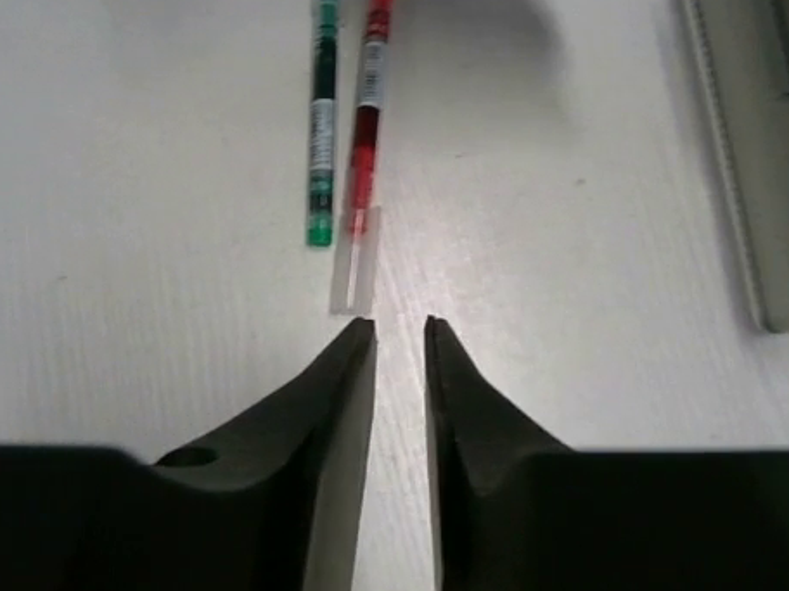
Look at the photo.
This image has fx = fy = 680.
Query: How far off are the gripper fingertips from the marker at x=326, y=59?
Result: 164 millimeters.
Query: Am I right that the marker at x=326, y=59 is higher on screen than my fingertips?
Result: Yes.
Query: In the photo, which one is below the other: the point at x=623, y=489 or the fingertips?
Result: The point at x=623, y=489.
